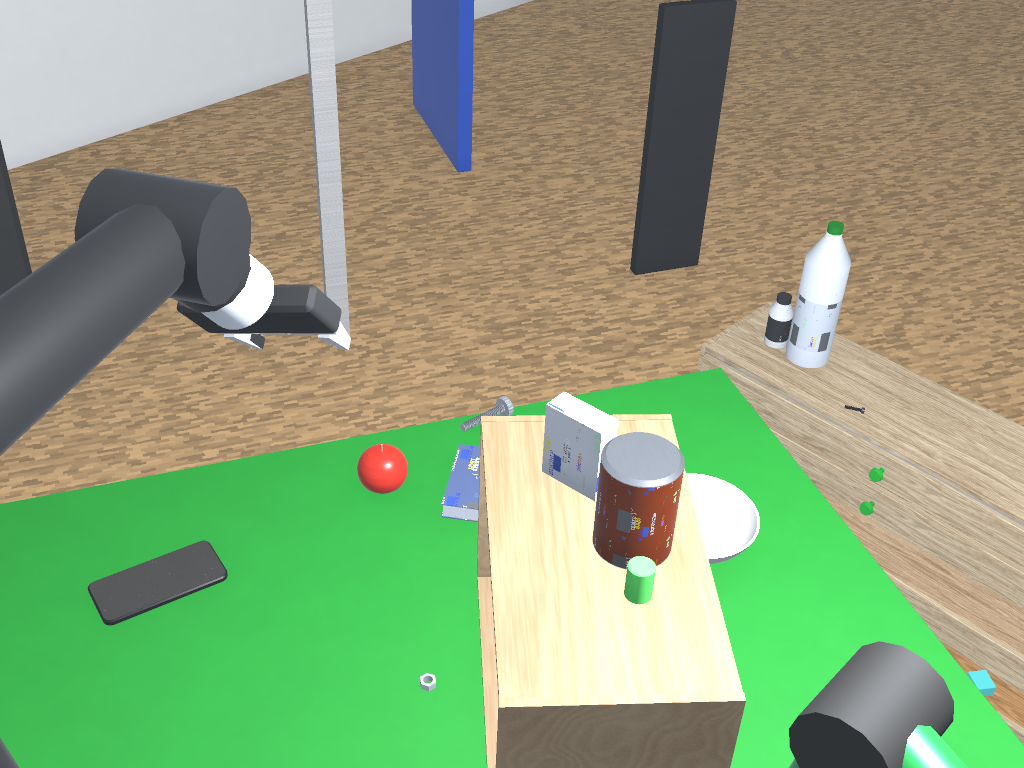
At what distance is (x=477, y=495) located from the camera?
4.963ft

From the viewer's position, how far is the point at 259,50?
4465 millimetres

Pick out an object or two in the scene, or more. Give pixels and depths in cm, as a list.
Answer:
- phone (156, 582): 139.6 cm
- cylinder (639, 580): 106.2 cm

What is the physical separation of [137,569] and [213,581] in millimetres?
92

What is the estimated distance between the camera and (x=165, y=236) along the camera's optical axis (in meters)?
0.899

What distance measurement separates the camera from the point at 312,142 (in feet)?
13.799

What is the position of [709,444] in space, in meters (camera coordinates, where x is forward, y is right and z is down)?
(1.642, 0.267, 0.082)

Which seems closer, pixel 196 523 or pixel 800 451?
pixel 196 523

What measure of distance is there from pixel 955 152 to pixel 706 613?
3682 mm

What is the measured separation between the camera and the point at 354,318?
335.8 cm

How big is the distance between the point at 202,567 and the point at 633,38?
4.108 meters

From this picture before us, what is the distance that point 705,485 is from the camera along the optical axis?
5.014 ft

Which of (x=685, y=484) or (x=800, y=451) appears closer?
(x=685, y=484)

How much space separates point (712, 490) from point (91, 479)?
176.5 centimetres

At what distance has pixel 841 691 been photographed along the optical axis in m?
0.729

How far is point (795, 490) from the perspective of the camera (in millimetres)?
1574

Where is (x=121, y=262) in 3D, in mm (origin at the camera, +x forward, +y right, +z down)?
(838, -269, -84)

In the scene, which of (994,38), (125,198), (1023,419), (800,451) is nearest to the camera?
(125,198)
